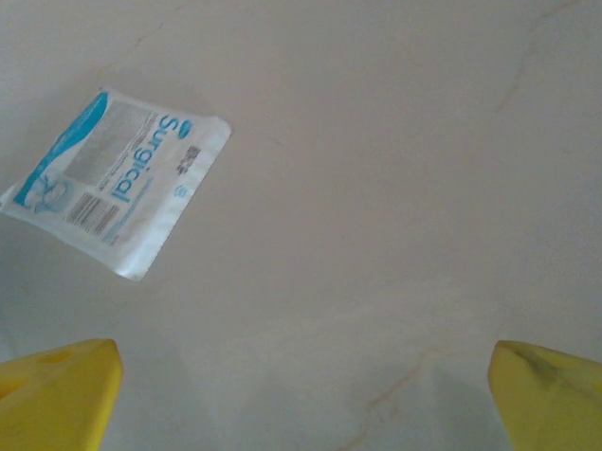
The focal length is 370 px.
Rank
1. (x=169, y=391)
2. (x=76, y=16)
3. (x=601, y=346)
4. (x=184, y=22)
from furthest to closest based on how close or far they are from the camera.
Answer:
(x=76, y=16)
(x=184, y=22)
(x=169, y=391)
(x=601, y=346)

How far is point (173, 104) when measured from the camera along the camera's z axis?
9.27 inches

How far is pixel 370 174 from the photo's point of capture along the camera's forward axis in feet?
0.624

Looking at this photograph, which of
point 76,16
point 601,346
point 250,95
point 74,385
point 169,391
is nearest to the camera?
point 74,385

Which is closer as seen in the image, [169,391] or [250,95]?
[169,391]

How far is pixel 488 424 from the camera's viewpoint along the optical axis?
138 millimetres

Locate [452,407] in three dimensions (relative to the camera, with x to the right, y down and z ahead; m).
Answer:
(0.058, 0.070, 0.142)

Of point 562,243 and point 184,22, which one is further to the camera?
point 184,22

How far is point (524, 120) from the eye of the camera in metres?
0.187

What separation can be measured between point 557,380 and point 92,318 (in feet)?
0.633

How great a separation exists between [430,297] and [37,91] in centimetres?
29.7

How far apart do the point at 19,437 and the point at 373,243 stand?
142 millimetres

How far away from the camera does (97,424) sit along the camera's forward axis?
0.280 ft

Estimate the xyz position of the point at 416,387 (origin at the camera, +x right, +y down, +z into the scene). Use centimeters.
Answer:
(4.6, 6.4, 14.7)

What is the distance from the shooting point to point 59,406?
72 mm

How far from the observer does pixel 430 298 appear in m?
0.160

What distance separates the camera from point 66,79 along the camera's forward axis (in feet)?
0.871

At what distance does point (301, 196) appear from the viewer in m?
0.192

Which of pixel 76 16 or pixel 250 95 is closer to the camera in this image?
pixel 250 95

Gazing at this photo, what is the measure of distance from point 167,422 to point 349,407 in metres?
0.079

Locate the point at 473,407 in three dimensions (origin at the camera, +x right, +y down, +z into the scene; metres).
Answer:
(0.066, 0.070, 0.141)

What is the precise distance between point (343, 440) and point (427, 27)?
227 millimetres
